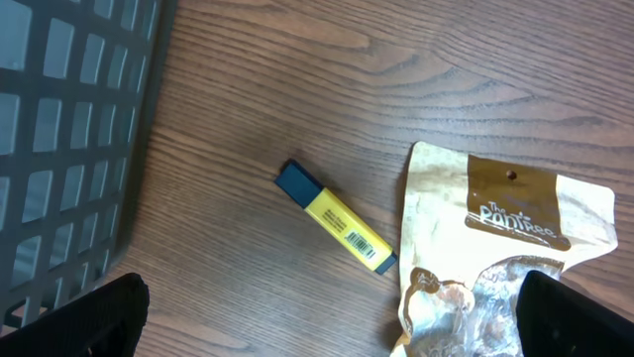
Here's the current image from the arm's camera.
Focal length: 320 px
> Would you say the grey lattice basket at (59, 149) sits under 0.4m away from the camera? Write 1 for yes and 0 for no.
1
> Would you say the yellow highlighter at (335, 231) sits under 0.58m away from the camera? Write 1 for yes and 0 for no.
1
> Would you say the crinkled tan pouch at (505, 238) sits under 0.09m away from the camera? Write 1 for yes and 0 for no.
0
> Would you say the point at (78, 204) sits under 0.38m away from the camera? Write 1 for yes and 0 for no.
1
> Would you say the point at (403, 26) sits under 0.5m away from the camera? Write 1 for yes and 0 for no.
1
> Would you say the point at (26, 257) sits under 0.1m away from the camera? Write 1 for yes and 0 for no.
0
